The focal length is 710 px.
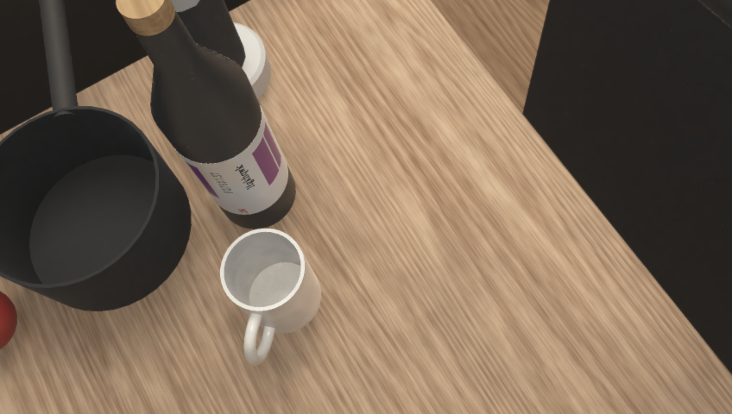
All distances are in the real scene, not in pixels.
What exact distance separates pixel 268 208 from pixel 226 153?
12.1 cm

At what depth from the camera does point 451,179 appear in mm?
683

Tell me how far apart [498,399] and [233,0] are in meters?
0.593

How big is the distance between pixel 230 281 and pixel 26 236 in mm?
242

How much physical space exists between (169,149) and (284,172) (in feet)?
0.507

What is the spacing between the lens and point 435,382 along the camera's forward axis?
0.615m

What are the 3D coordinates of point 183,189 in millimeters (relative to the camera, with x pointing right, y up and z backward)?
(-180, 17, -696)

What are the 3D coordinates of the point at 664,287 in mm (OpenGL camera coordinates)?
(579, -157, -1369)

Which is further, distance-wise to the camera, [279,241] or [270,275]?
[270,275]

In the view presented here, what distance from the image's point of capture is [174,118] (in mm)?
497

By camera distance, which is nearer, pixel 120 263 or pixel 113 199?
pixel 120 263

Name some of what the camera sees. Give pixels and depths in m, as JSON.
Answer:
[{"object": "bottle", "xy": [212, 118], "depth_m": 0.499}, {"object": "mug", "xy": [267, 282], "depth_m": 0.658}, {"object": "pot", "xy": [86, 197], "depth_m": 0.707}]

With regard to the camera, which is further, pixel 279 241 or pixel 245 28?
pixel 245 28

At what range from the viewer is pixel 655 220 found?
1.257 metres

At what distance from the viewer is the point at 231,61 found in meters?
0.522

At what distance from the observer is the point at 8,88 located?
0.822 m

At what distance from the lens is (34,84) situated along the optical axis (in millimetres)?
839

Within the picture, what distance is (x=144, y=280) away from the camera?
0.640m
